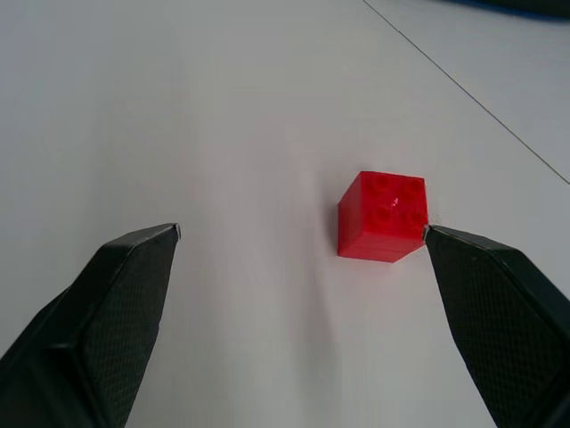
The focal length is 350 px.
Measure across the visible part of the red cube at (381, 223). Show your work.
Actual size ≈ 4.2 cm
Endpoints: (377, 261), (387, 173)
Apparent size = √((387 − 377)² + (261 − 173)²) = 89 px
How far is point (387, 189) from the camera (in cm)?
15.3
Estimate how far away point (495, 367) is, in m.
0.07
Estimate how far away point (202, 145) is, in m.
0.20
